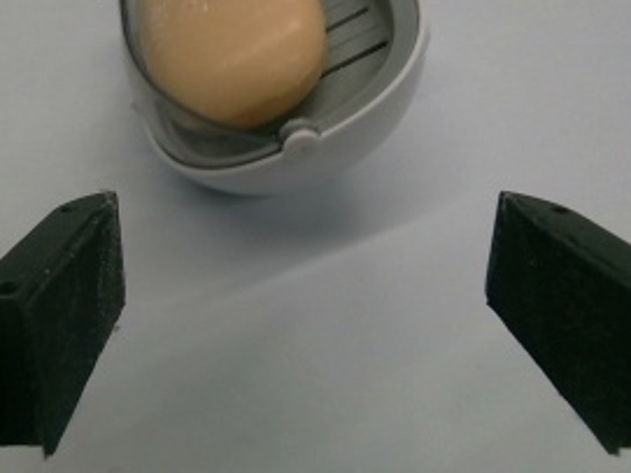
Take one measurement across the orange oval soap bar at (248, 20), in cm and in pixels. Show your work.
Physical span ≈ 5.7 cm
Endpoints: (138, 20), (322, 20)
Span in the image = 322 − 138 = 184 px
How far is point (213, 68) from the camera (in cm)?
14.2
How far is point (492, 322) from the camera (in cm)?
14.8
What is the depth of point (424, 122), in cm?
19.4
